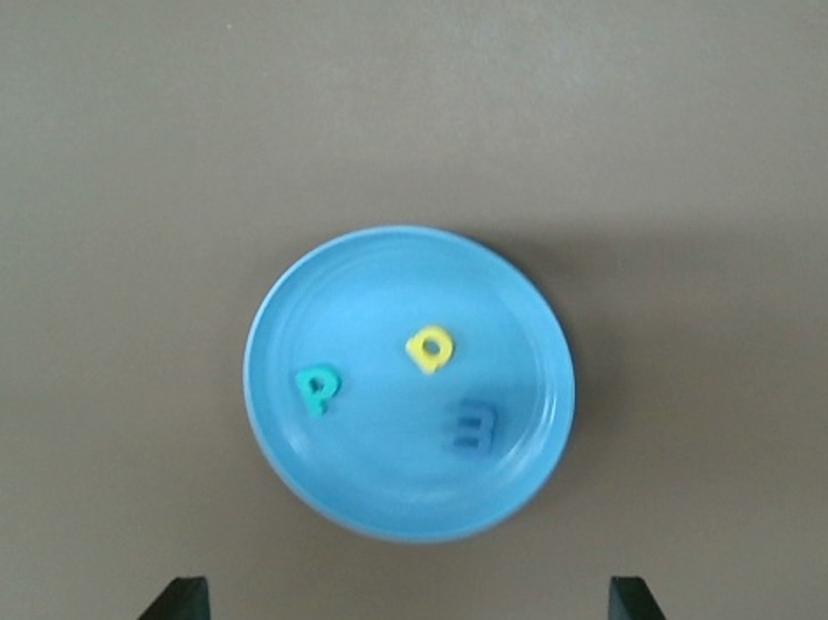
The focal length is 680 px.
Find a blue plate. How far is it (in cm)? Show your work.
Pixel: (404, 451)
Edge pixels: (245, 384), (573, 384)
Apparent size = 573 - 245 = 328 px
Real size ≈ 19.5 cm
Distance = focal length · real size / apparent size = 680 · 19.5 / 328 = 40.4 cm
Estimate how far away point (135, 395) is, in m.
0.444
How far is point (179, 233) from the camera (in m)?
0.412
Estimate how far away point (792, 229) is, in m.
0.382
